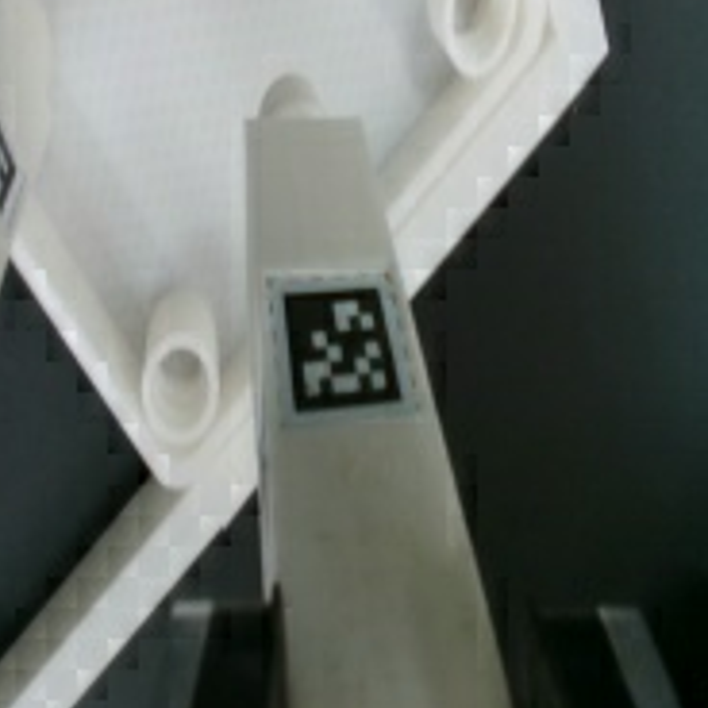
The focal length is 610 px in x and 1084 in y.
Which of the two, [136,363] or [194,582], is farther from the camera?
[194,582]

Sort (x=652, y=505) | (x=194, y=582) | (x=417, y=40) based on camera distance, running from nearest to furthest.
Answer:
(x=417, y=40), (x=194, y=582), (x=652, y=505)

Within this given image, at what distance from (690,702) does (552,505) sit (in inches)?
7.83

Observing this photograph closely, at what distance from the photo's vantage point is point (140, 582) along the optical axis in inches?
12.14

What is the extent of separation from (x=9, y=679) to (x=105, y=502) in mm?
72

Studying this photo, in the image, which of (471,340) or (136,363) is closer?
(136,363)

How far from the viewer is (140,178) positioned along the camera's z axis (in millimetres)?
273

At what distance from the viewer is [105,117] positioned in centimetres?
26.2

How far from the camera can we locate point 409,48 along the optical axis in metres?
0.282

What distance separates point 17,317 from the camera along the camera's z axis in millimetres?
281

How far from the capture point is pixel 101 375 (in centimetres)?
26.8

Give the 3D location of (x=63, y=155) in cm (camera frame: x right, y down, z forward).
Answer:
(-12.5, -4.8, 26.3)

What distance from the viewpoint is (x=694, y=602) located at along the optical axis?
454 millimetres

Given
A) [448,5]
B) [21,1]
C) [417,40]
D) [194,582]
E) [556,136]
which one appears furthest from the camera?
[194,582]

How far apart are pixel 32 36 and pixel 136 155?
50 mm

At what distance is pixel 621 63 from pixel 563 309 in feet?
0.267

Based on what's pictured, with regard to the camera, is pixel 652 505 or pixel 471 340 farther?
pixel 652 505

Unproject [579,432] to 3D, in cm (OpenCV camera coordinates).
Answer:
(14.1, 2.8, 38.0)

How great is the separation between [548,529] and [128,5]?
303 millimetres

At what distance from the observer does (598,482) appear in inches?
15.61

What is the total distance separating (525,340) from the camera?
1.149 feet

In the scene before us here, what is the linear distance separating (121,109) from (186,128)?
27 millimetres

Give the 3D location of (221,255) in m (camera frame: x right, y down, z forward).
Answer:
(-0.064, -0.027, 0.292)
